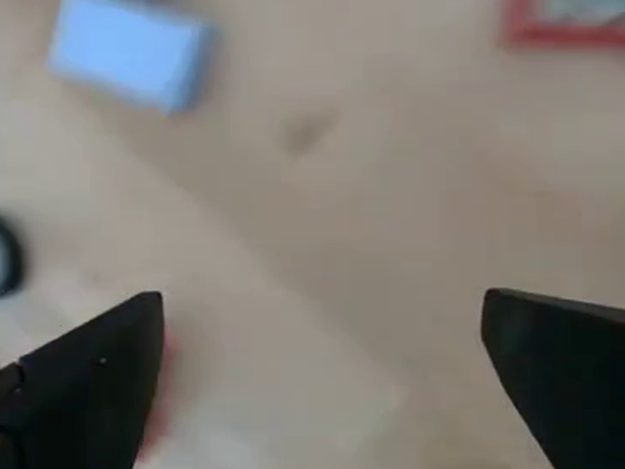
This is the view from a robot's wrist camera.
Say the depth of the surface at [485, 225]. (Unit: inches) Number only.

8.3

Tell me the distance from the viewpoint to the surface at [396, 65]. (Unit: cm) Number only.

20.7

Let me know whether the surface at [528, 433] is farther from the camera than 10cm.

Yes

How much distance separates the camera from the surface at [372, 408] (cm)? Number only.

23.8

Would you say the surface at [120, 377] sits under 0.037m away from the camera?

No

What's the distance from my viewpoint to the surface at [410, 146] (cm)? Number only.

21.2

